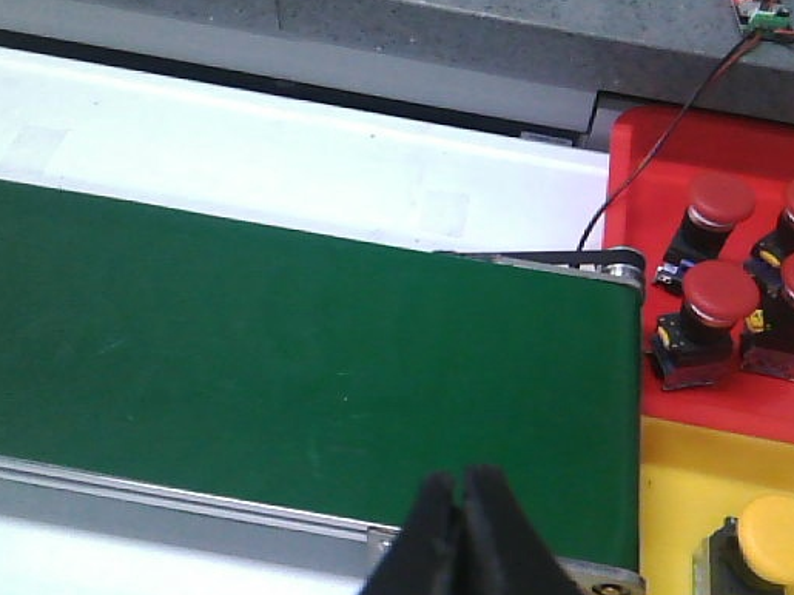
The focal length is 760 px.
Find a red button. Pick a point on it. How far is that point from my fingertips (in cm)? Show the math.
Where the fingertips would meet: pixel (474, 531), depth ≈ 11.7 cm
Red button: pixel (722, 293), depth ≈ 37.8 cm
Forward = object depth - fingertip depth = 37.8 - 11.7 = 26.1 cm
Right of the fingertips ≈ 13.0 cm
Down from the fingertips ≈ -4.6 cm
Straight-line distance = sqrt(forward^2 + right^2 + down^2) = sqrt(26.1^2 + 13.0^2 + (-4.6)^2) = 29.5 cm
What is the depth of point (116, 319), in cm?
35.2
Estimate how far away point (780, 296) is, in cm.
40.4
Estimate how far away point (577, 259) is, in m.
0.402
